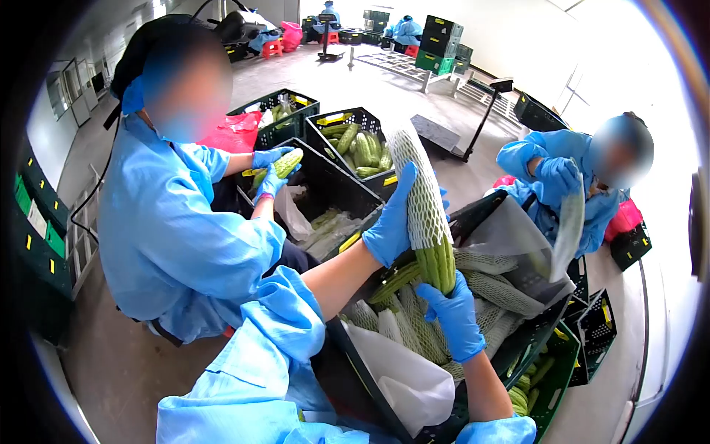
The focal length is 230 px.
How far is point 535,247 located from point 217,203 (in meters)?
1.021

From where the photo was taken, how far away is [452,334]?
0.292 meters

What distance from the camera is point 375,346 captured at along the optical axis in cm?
42.7

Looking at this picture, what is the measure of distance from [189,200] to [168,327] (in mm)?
361

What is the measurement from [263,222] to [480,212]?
0.597m

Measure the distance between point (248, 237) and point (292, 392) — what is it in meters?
0.352

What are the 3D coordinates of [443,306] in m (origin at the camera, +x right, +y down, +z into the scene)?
(0.121, 0.118, 0.301)

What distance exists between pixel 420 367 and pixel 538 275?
47.8 cm

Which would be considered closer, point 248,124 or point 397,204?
point 397,204

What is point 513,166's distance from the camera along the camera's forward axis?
0.553 m

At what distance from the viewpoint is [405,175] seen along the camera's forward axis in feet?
1.132

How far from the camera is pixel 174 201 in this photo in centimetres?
25.1

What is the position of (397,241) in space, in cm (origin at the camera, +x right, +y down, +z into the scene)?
(5.8, 2.6, 35.2)

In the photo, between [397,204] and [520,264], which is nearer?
[397,204]

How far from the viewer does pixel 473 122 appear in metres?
2.051

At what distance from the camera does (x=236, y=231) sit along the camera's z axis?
387mm

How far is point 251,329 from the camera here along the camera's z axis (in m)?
0.235

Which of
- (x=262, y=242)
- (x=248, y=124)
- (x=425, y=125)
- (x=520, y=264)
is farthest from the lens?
(x=425, y=125)

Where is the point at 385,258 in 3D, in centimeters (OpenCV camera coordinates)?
(3.9, 5.2, 35.1)

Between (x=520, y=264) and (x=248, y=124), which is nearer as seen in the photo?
(x=520, y=264)

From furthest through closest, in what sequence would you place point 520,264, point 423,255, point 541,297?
point 520,264
point 541,297
point 423,255

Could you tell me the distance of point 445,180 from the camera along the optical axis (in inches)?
58.99

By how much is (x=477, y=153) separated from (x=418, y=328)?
1.611 meters
